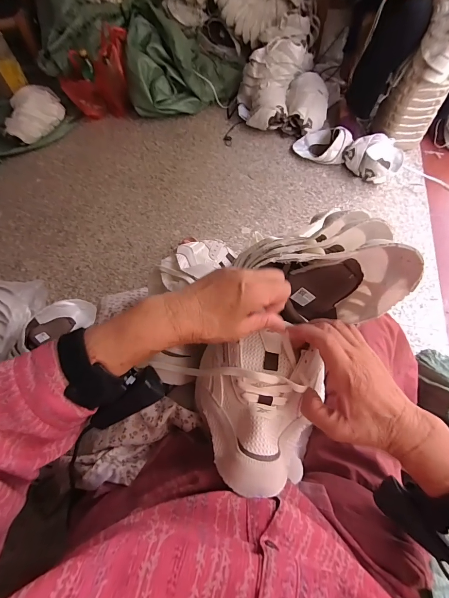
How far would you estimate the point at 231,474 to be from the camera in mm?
292

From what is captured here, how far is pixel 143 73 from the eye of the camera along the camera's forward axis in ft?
4.342

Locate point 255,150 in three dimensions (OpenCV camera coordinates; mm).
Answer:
(134, -634, 1287)

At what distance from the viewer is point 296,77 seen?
1293 mm

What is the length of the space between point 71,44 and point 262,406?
5.790ft

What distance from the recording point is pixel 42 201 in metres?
1.187

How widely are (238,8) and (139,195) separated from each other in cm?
101.3

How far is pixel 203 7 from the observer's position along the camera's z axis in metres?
1.434

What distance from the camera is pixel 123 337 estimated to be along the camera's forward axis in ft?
0.832

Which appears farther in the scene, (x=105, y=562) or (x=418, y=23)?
(x=418, y=23)

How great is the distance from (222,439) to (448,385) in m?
0.555

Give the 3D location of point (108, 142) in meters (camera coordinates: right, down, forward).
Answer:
(-0.518, -0.695, 1.342)

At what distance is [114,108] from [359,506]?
5.665 feet

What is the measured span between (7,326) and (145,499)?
2.221 ft

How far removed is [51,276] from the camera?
100.8 centimetres

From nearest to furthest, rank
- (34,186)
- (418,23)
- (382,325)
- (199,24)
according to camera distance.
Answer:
(382,325)
(418,23)
(34,186)
(199,24)

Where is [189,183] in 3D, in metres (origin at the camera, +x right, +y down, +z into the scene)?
(-0.141, -0.463, 1.206)

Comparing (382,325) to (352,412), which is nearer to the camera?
(352,412)

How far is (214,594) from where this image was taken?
0.603 feet

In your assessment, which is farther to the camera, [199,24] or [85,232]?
[199,24]

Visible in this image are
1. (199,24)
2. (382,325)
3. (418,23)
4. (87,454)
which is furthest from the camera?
(199,24)

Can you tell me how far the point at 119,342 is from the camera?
9.92 inches

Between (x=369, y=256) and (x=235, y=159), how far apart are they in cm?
108.3
